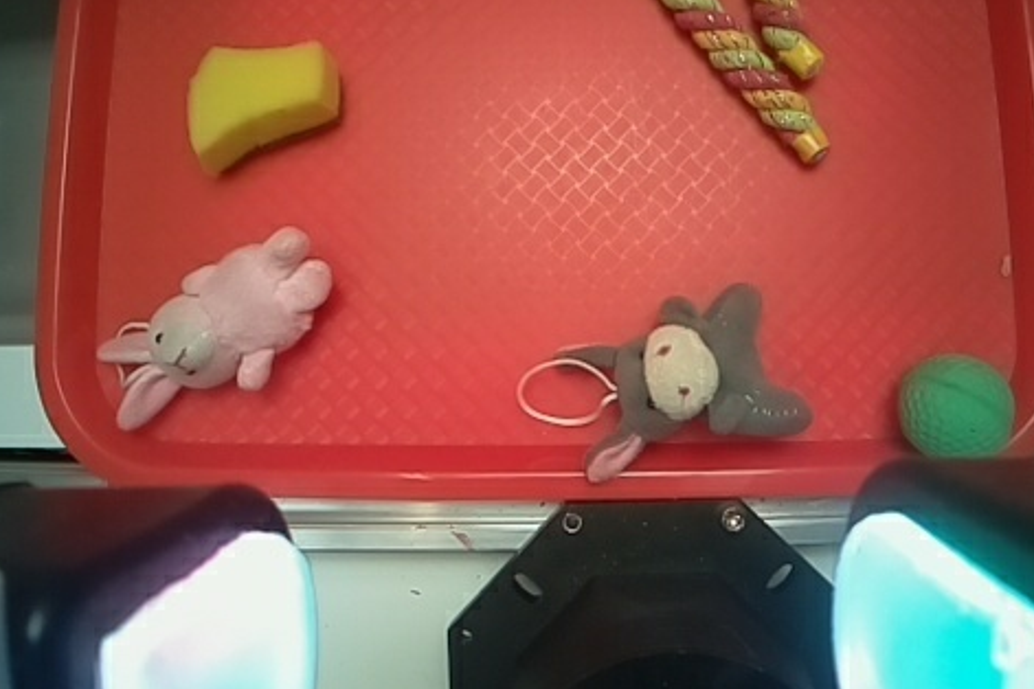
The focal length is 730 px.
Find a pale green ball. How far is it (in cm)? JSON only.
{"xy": [958, 404], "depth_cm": 27.6}
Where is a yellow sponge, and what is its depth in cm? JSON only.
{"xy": [260, 104], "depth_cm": 30.3}
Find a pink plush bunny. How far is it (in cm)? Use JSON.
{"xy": [218, 325], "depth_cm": 29.1}
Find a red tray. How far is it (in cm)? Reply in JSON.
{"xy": [543, 174], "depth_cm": 31.9}
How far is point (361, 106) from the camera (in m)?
0.322
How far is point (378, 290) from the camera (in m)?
0.313
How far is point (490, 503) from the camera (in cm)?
30.3
